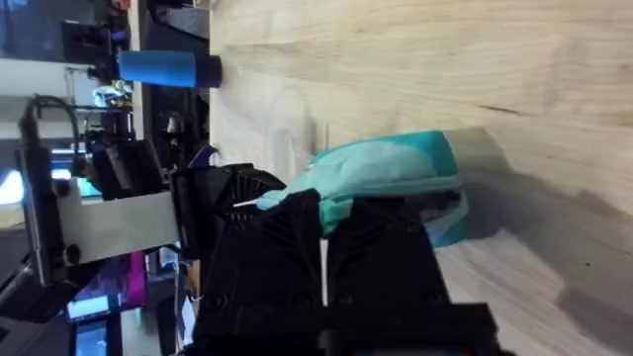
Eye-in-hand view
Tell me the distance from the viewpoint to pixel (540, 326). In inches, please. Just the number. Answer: 8.7
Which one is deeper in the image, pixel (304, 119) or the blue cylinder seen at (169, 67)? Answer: blue cylinder seen at (169, 67)
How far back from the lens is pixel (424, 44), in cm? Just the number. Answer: 28.7
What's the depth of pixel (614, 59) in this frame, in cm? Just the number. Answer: 18.0
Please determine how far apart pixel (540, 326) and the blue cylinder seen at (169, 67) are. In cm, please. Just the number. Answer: 76.9
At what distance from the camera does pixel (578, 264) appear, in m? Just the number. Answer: 0.200
